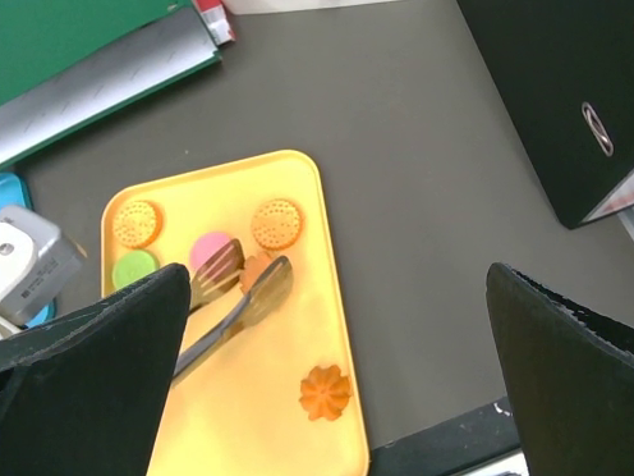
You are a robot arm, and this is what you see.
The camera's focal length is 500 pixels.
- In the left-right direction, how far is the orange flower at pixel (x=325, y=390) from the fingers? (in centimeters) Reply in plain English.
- 1.5 cm left, approximately.
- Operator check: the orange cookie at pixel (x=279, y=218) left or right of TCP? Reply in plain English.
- Left for the orange cookie at pixel (x=279, y=218).
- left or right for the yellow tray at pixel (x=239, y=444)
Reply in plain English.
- The yellow tray? left.
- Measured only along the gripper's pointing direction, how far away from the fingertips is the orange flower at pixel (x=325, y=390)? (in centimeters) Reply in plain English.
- About 6.6 cm.
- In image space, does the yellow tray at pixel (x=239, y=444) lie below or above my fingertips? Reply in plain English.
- In the image, the yellow tray at pixel (x=239, y=444) is below the fingertips.
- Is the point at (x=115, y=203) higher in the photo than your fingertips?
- Yes.
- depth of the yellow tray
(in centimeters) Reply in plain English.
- Maybe 41.1 cm.
